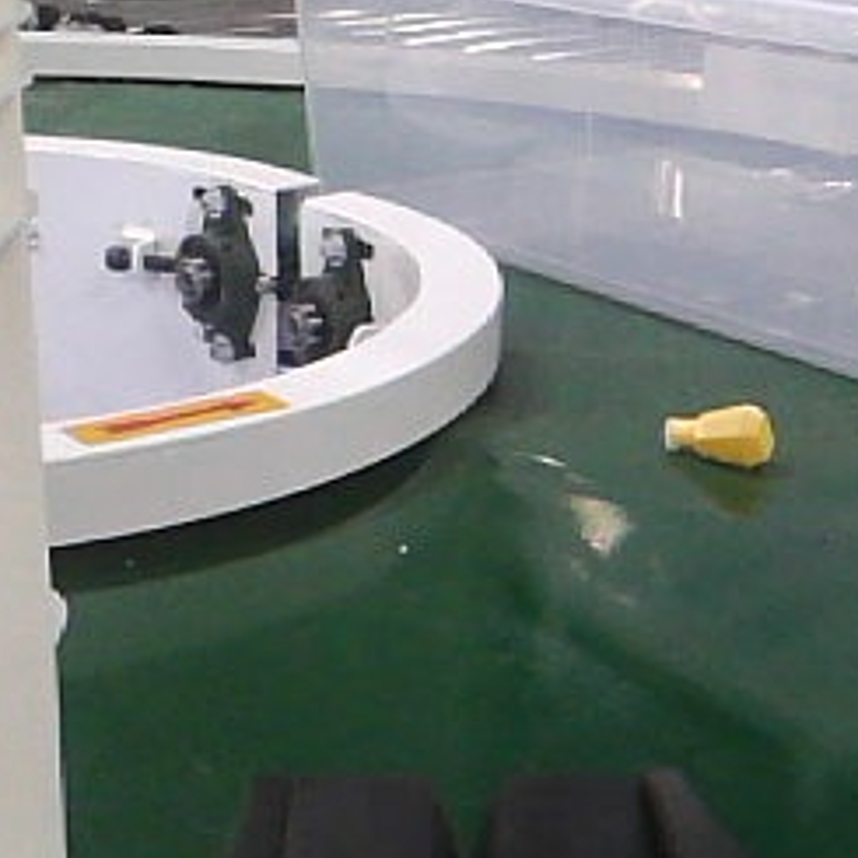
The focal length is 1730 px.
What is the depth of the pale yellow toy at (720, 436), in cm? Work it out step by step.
Actual size ≈ 4.5 cm
Edges: (663, 436), (772, 436)
Apparent size = 772 - 663 = 109 px
Distance from the camera = focal length × actual size / apparent size = 1730 × 4.5 / 109 = 71.4 cm
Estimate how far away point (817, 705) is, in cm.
51.6
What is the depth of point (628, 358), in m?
0.832
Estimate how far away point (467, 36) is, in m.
0.989
